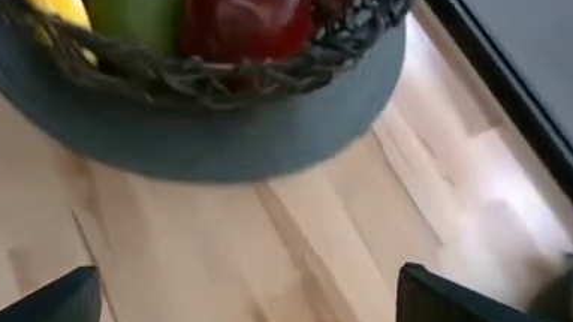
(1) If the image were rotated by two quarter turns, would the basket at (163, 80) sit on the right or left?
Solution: right
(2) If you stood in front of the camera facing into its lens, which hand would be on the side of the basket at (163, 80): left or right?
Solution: right
